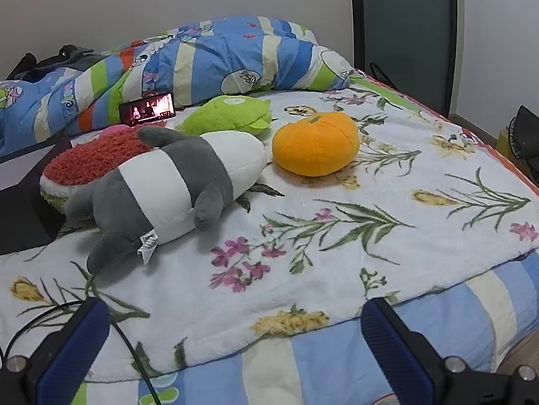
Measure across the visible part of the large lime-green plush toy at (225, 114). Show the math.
True span ≈ 15.8 cm
Opposite edges: (189, 114), (271, 115)
Apparent span = sqrt((271 - 189)^2 + (115 - 114)^2) = 82 px
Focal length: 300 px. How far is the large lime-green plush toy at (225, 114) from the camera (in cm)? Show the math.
Distance = focal length * true span / apparent span = 300 * 15.8 / 82 = 57.8 cm
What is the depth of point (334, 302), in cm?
27.7
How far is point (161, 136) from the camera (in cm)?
37.2
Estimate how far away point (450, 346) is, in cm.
20.8
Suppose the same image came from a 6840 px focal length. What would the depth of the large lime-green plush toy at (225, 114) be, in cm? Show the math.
Distance = focal length * true span / apparent span = 6840 * 15.8 / 82 = 1318.0 cm
